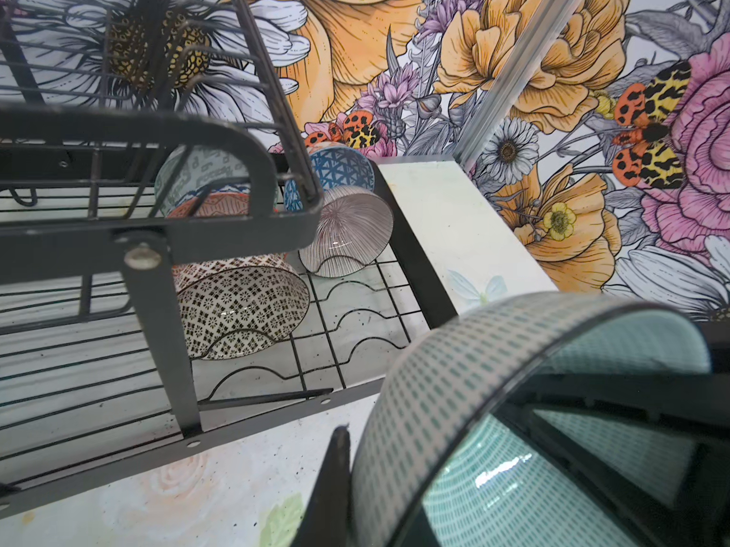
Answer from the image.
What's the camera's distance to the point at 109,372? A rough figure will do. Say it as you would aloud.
twenty-seven centimetres
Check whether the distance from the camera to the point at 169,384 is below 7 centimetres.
nope
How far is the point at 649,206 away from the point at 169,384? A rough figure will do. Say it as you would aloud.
sixty-two centimetres
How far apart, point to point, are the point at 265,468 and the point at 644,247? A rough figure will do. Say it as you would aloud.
fifty-nine centimetres
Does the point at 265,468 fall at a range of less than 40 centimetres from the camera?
yep
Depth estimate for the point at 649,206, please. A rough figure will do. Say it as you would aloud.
forty-seven centimetres
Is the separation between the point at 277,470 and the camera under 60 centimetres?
yep
